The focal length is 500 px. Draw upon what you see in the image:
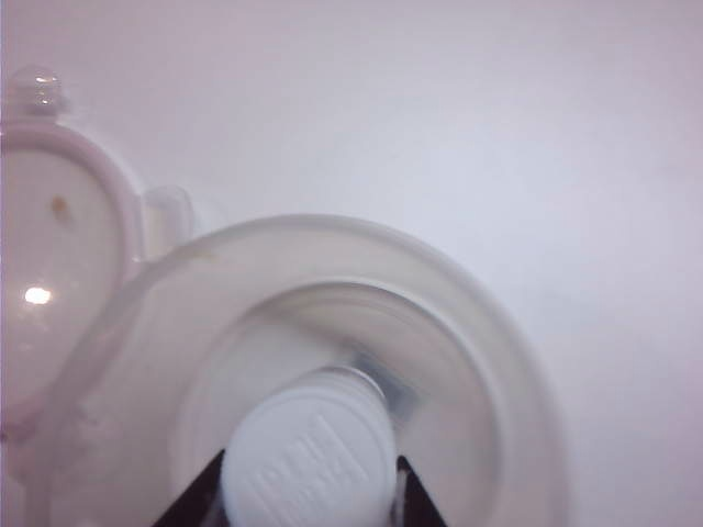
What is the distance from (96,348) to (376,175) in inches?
6.02

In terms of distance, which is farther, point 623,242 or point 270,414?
point 623,242

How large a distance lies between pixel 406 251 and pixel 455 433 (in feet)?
0.258

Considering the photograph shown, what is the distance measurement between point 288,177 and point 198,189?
4.6 cm

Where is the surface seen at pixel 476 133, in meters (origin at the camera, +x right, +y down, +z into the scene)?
(0.054, -0.059, 0.230)

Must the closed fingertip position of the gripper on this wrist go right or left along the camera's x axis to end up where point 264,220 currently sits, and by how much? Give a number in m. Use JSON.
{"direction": "left", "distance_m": 0.036}

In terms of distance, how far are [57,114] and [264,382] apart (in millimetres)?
184

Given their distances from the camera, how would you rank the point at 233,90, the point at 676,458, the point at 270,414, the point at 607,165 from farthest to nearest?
the point at 233,90 > the point at 607,165 > the point at 676,458 > the point at 270,414

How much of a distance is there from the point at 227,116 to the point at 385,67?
0.270 feet

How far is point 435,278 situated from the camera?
219 mm

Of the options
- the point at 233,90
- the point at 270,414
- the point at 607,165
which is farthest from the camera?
the point at 233,90

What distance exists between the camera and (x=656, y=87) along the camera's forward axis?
0.221 metres

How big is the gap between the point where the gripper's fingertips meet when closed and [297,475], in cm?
0.5

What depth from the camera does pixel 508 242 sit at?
21.7 centimetres

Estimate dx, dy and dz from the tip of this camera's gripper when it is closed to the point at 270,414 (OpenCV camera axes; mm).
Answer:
(-8, -7, 2)

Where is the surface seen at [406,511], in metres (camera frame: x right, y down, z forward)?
(0.008, 0.041, 0.082)

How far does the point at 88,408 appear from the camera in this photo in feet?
0.754

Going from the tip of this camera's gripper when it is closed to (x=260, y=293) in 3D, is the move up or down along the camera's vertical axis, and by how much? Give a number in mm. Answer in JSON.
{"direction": "up", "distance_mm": 23}

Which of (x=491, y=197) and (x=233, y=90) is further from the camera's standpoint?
(x=233, y=90)

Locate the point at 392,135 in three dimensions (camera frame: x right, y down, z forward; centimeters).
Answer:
(1.7, -6.0, 23.6)

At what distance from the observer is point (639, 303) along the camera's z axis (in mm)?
204

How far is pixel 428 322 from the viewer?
215 millimetres

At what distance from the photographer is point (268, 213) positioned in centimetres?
23.8

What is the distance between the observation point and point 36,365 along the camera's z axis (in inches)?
9.33

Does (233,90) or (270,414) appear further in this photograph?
(233,90)

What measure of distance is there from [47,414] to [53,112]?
6.18 inches

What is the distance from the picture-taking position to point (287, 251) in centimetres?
23.2
